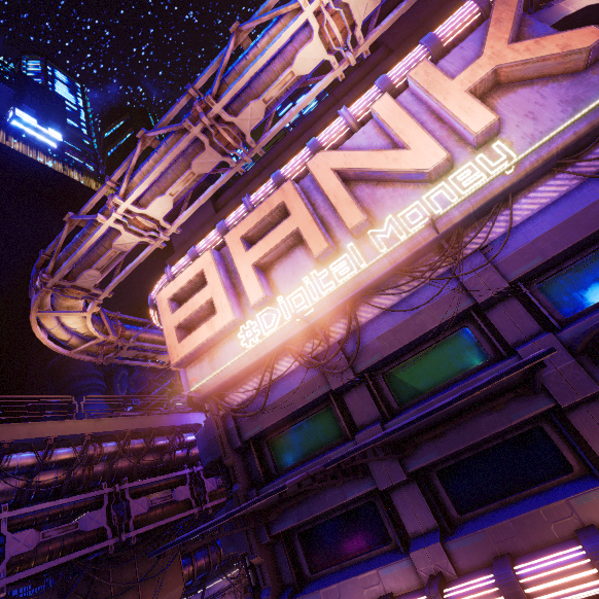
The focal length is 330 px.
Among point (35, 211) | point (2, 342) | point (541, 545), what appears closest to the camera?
point (541, 545)

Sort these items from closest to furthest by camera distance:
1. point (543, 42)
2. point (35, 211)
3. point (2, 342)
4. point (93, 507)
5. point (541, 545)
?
point (541, 545), point (543, 42), point (93, 507), point (35, 211), point (2, 342)

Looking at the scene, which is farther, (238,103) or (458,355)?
(238,103)

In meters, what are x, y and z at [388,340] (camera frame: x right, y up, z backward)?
(2.75, -1.25, -10.11)

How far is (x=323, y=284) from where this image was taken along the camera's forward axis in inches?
415

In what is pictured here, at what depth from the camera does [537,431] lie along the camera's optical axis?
8.31 metres

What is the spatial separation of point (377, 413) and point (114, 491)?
14.6 m

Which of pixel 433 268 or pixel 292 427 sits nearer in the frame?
pixel 433 268

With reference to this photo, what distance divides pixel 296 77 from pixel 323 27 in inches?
68.7

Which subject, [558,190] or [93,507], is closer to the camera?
[558,190]

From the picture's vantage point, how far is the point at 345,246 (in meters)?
10.5

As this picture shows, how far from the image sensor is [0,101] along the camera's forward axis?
73044 millimetres

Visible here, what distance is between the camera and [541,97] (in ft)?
27.9

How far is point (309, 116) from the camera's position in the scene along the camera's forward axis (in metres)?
17.0

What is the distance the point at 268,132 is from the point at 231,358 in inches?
338

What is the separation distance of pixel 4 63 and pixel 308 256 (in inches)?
4098

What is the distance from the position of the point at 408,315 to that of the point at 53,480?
17.1 m

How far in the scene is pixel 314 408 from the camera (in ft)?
37.4

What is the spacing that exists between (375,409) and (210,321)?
20.8ft

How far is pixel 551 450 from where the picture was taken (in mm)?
8087

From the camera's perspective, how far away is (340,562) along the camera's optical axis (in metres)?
9.93

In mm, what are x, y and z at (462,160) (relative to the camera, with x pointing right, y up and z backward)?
(4585, 3914, -9180)

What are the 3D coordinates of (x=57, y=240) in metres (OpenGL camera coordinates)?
(-10.77, 2.63, -14.78)
